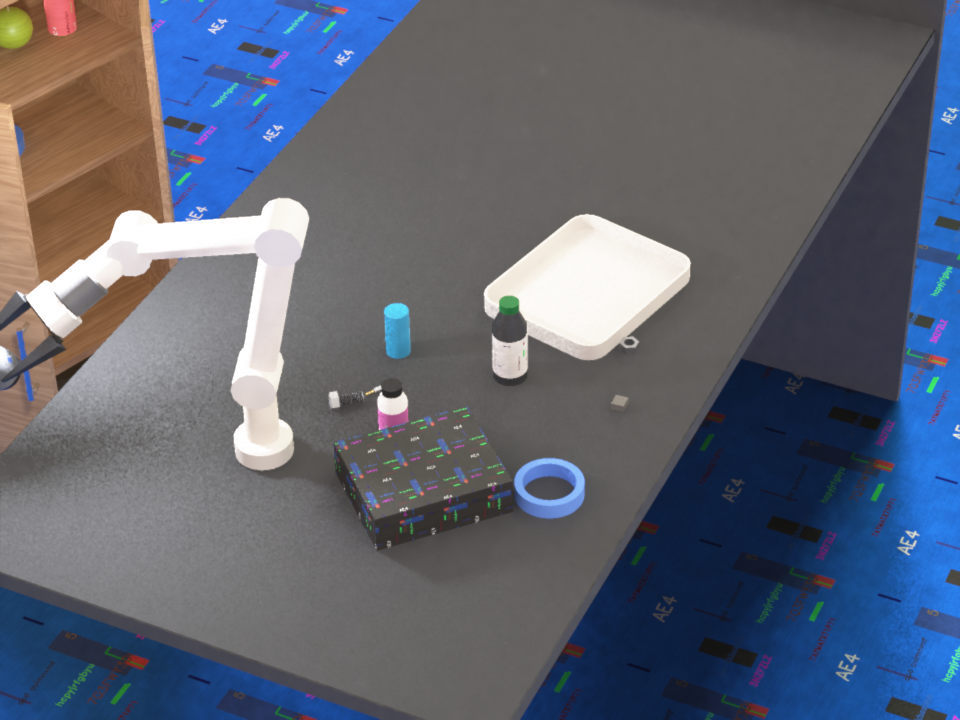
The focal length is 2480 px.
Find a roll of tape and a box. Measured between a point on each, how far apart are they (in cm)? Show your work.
Roll of tape: at (549, 505), depth ≈ 343.7 cm
Box: at (423, 477), depth ≈ 343.2 cm
Difference across the image ≈ 17.9 cm
Depth difference = 343.7 − 343.2 = 0.5 cm
Distance = √(difference across the image² + depth difference²) = √(17.9² + 0.5²) = 17.9 cm
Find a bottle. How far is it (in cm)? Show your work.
Position in the image: (392, 404)
Opposite edges: (393, 378), (393, 425)
Apparent span = 425 − 378 = 47 px
Real span ≈ 6.8 cm
Distance = focal length × real span / apparent span = 2480 × 6.8 / 47 = 358.8 cm
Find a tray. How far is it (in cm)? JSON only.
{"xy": [590, 285], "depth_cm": 385.0}
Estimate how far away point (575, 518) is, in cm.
345.1
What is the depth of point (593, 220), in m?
3.95
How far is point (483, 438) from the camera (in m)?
3.49
